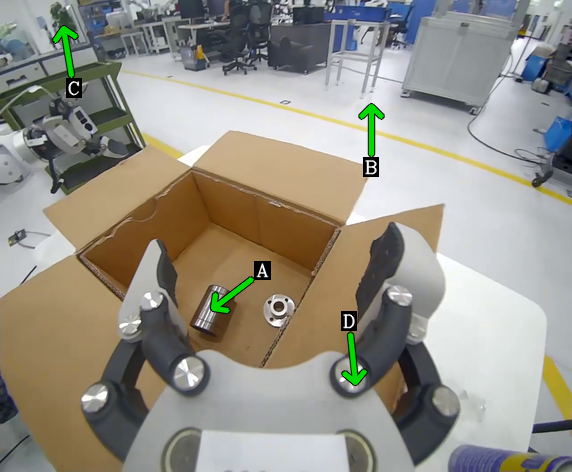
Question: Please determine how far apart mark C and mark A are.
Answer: 6.61 m

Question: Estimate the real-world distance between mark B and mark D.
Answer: 3.47 m

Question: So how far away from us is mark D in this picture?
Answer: 0.05 m

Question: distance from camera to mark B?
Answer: 2.82 m

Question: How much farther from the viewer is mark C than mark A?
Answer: 3.23 m

